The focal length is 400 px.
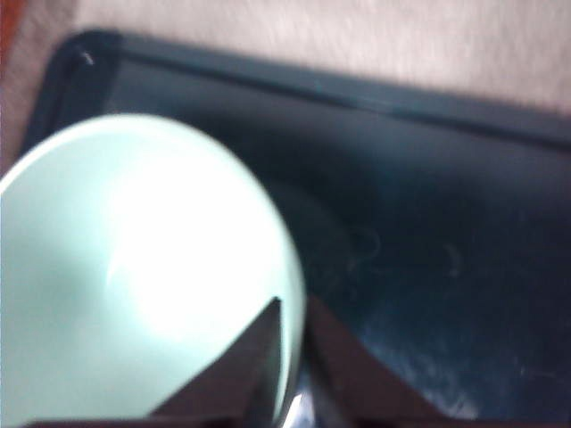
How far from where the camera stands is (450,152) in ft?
0.49

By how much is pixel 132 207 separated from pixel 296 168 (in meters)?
0.07

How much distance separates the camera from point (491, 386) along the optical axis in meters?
0.14

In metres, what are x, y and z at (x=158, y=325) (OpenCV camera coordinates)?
(-0.051, 0.043, 0.154)

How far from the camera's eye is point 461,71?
0.505ft

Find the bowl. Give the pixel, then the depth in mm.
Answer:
[134, 267], 159 mm

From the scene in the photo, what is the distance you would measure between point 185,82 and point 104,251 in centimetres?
8.2

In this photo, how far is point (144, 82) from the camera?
0.619ft

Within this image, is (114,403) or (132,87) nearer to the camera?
(114,403)

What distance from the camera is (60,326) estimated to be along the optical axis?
150 mm

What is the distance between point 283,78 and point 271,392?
0.396 feet

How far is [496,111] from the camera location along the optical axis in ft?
0.47

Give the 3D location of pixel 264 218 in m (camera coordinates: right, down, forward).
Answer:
(-0.007, 0.002, 0.106)

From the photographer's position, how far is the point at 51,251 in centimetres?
14.7

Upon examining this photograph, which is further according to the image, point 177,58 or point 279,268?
point 177,58

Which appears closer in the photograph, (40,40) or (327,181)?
(327,181)

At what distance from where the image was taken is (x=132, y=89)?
19.0cm

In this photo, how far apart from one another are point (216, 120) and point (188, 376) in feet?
0.34
